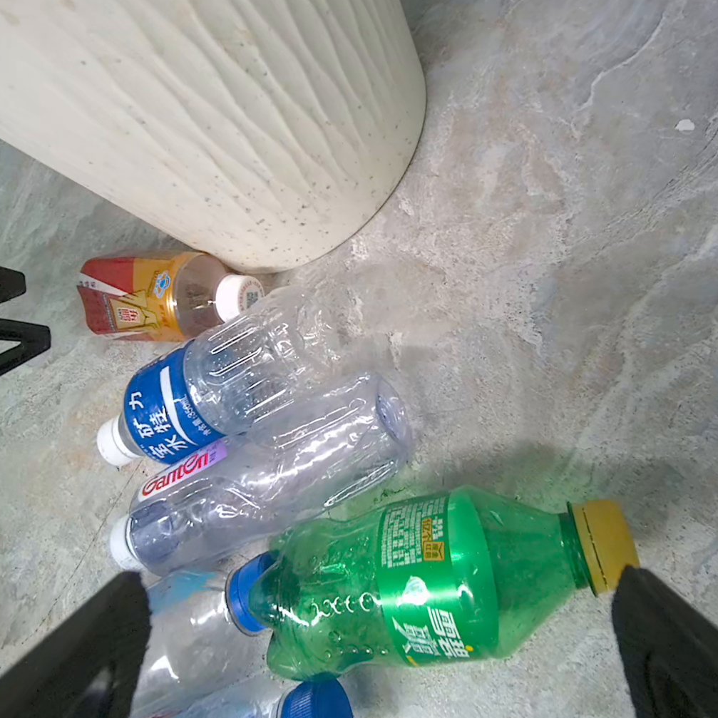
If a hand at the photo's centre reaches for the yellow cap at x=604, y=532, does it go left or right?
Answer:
right
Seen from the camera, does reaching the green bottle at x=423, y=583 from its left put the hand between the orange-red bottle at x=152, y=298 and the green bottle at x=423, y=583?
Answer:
yes
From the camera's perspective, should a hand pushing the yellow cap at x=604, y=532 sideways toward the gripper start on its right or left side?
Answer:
right
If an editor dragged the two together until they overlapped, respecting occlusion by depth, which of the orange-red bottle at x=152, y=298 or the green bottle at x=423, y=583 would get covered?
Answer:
the orange-red bottle
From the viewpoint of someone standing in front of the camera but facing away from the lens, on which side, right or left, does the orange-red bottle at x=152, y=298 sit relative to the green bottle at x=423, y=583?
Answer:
left
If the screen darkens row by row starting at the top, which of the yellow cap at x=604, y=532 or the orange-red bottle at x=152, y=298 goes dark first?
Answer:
the orange-red bottle
